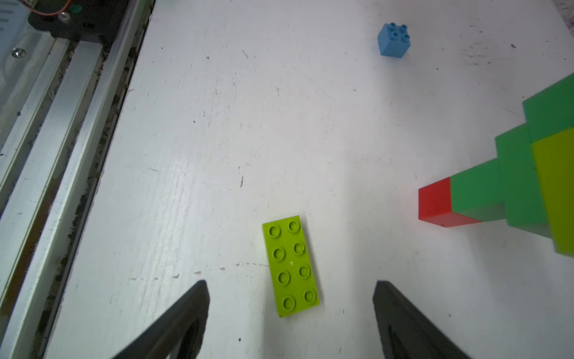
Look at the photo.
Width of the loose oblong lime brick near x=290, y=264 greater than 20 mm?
Yes

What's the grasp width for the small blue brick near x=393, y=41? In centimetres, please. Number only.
4.2

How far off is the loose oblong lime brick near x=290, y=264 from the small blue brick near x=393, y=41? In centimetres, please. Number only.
28.5

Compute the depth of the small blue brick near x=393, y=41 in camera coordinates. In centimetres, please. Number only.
26.1

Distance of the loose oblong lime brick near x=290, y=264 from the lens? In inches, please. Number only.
6.2

